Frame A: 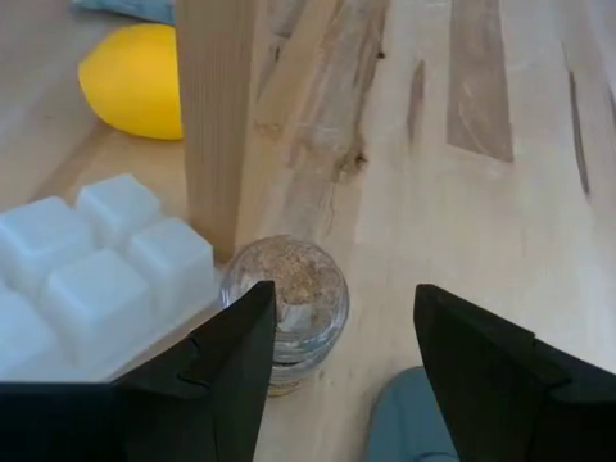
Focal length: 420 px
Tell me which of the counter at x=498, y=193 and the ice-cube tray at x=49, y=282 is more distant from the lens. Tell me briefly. It's the counter.
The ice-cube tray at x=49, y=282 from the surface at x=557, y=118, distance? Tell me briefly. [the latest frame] 0.315 m or so.
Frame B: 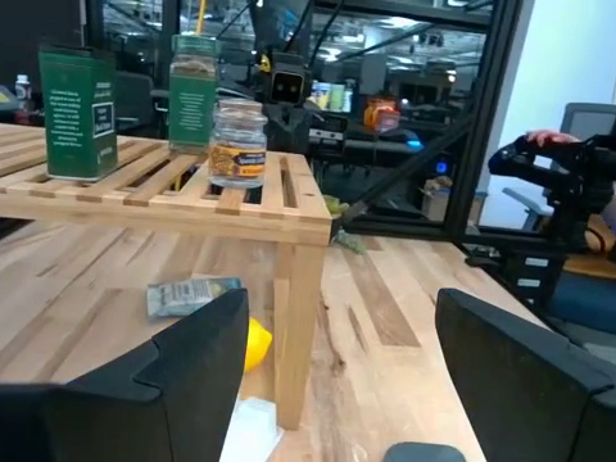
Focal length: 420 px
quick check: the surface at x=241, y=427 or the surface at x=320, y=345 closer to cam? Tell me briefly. The surface at x=241, y=427 is in front.
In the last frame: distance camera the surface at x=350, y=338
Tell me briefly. That's 0.439 m.
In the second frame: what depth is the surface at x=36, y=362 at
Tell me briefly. 0.336 m, roughly.
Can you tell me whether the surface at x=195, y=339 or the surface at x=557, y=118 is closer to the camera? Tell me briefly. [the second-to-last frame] It looks like the surface at x=195, y=339 is nearer.
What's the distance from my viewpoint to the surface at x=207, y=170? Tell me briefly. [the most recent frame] That's 0.332 m.
